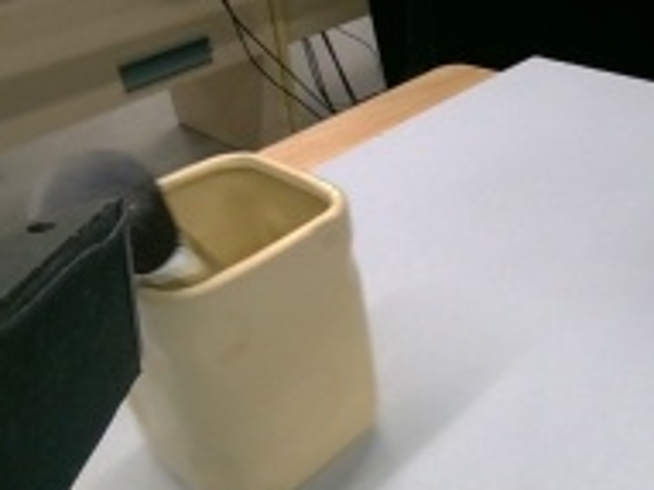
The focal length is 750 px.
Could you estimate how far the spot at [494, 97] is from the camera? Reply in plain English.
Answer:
Somewhere near 59.6 centimetres.
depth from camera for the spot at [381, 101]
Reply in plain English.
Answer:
About 67.3 centimetres.
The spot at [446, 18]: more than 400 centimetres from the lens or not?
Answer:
No
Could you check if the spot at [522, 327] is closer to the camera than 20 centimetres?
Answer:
No
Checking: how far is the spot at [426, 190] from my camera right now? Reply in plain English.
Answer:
48.5 centimetres.
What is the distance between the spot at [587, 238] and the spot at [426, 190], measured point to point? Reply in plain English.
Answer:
I get 11.5 centimetres.
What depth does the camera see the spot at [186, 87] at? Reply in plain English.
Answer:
Close to 211.9 centimetres.
